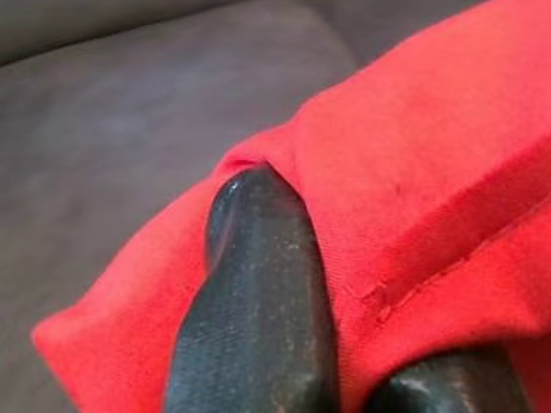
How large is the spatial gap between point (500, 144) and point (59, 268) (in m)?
0.408

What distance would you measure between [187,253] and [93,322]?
0.072ft

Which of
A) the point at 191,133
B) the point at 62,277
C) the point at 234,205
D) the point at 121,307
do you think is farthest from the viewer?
the point at 191,133

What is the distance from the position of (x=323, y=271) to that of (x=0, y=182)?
0.496 metres

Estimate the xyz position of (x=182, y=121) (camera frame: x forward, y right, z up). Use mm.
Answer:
(515, -81, 75)

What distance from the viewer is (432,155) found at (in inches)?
2.55

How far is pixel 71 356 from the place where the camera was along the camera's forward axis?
0.346 ft

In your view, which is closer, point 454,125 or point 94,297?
point 454,125

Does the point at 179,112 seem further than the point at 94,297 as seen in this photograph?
Yes

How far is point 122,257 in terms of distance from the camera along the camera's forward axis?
11.4 centimetres

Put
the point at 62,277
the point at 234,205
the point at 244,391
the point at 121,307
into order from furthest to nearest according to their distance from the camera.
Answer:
the point at 62,277 → the point at 121,307 → the point at 234,205 → the point at 244,391

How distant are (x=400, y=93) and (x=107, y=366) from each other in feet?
0.215

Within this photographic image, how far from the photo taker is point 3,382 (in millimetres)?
387

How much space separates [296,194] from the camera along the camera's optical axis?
0.074 metres

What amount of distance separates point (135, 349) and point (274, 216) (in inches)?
1.75

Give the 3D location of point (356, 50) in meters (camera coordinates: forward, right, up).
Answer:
(0.624, 0.086, 0.167)

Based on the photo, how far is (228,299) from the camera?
6.0 centimetres

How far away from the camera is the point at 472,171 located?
0.199 ft

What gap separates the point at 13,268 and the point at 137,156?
12.7 centimetres

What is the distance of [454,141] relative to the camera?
0.212 feet

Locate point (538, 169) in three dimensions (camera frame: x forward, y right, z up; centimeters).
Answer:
(5.9, 2.6, 0.4)

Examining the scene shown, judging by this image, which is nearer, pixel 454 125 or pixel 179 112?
pixel 454 125

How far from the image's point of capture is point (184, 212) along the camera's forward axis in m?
0.107
